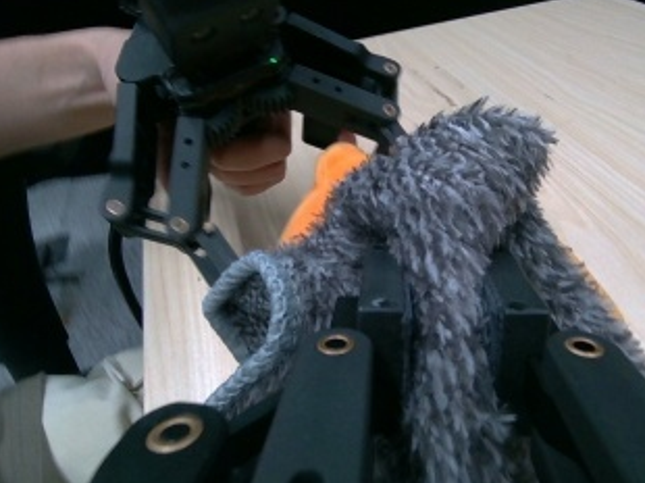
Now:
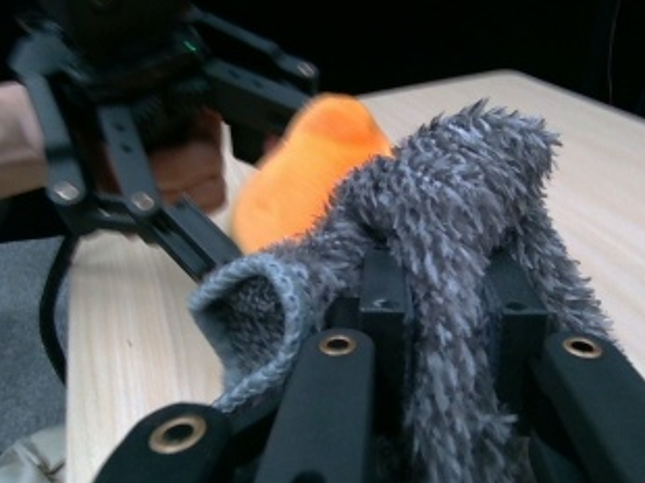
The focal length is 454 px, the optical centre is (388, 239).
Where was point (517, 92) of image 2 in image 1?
[609, 16]
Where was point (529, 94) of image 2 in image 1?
[623, 17]
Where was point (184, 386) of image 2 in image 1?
hidden
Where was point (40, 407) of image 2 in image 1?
[130, 326]
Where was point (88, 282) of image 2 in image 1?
hidden
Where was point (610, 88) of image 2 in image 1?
out of view
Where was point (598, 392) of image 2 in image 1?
on the gripper
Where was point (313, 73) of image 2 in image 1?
moved
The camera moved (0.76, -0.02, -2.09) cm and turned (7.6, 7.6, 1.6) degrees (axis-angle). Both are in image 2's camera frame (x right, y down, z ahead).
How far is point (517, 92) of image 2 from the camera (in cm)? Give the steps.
Match in image 1: (609, 16)
Lens distortion: small
Without the rotation = (609, 16) rotated by (-7.6, -7.6, -1.6) degrees = (525, 91)
Parallax in x = 525 - 517 = 8 px, too small to triangulate
Depth by eye ~ 62.6 cm
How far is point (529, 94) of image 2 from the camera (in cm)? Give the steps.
Match in image 1: (623, 17)
Lens distortion: small
Without the rotation = (623, 17) rotated by (-7.6, -7.6, -1.6) degrees = (537, 92)
Parallax in x = 537 - 529 = 8 px, too small to triangulate
Depth by eye ~ 62.0 cm
